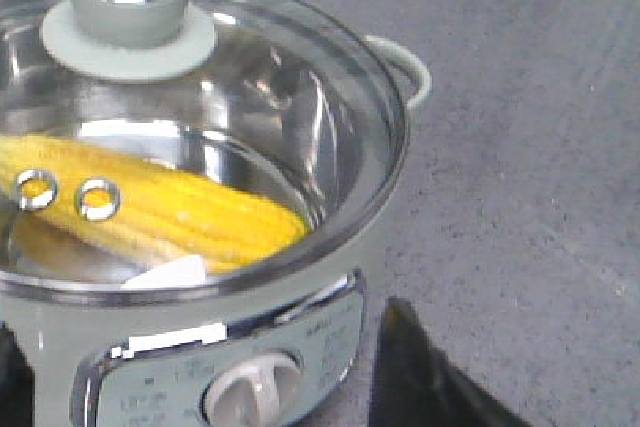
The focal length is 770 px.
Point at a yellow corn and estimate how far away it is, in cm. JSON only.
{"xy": [175, 213], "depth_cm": 33.7}
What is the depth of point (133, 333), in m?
0.252
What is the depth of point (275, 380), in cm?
28.2
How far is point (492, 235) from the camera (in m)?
0.476
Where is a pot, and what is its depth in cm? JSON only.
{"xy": [172, 363], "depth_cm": 25.9}
